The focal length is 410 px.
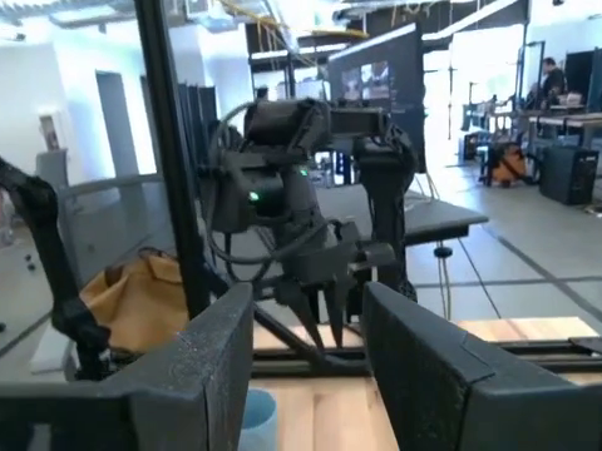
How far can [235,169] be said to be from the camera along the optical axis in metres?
0.394

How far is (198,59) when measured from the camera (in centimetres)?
493.4

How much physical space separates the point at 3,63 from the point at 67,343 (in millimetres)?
4615

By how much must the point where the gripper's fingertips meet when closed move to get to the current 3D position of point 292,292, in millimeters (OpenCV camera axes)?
(-13, 52, 321)

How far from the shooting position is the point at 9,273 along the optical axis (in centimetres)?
366.3

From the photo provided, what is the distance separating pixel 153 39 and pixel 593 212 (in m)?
4.711

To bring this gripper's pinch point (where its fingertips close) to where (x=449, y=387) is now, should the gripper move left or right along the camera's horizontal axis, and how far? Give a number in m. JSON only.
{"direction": "right", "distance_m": 0.020}

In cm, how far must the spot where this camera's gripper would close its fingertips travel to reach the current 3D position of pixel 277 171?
31.9

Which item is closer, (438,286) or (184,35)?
(438,286)

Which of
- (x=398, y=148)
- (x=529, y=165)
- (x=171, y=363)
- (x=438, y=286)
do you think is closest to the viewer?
(x=171, y=363)

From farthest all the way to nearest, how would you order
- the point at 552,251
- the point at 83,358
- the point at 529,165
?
the point at 529,165 > the point at 552,251 > the point at 83,358

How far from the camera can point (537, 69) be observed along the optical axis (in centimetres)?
518.6

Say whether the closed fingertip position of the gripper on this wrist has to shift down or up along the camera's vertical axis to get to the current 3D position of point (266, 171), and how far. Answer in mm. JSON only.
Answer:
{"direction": "up", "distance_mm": 75}

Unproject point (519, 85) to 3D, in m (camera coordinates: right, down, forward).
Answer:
(2.707, -1.736, 5.190)

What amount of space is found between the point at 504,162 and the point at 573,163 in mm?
1008

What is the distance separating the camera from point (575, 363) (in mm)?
736

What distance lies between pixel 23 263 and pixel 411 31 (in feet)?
14.198

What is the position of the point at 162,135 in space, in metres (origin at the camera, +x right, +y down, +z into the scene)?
(-0.222, -0.143, 0.634)

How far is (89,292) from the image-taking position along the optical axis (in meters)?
1.284

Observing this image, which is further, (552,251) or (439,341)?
(552,251)

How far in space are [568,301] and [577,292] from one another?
0.496ft

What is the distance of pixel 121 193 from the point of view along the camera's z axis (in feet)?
4.603

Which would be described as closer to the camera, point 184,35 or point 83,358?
point 83,358

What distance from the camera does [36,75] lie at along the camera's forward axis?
177.08 inches

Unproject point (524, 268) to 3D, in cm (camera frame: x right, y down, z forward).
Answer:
(164.6, 32.0, 308.5)

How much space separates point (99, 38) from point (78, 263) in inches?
189.08

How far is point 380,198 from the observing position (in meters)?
0.644
